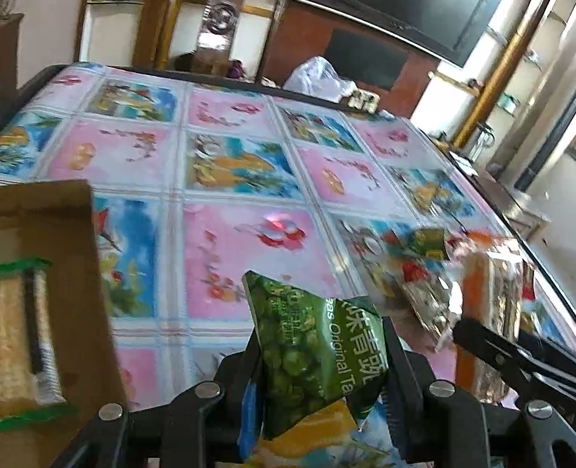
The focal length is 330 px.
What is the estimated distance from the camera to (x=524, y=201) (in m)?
1.696

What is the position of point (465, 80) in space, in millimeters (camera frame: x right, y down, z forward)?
(1229, -1109, 1925)

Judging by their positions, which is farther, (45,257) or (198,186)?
(198,186)

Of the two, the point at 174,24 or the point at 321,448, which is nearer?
the point at 321,448

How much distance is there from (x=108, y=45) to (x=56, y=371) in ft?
4.956

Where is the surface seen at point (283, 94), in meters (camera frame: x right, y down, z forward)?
(-0.014, -0.274, 0.614)

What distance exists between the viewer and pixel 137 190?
292 mm

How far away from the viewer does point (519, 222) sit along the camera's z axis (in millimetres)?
1403

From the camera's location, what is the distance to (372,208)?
0.396m

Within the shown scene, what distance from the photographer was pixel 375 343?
92 millimetres

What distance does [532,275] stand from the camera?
35.6cm

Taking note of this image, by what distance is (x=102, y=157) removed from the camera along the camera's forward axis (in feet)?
1.019

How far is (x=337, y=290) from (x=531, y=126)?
307.6 centimetres

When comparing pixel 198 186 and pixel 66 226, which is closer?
pixel 66 226

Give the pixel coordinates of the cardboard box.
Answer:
(2, 221)

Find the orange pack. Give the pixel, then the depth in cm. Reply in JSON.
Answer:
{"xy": [494, 307], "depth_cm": 17.5}

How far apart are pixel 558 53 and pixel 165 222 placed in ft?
10.323

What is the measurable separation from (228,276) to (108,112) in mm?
303

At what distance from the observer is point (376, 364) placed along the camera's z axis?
88 millimetres
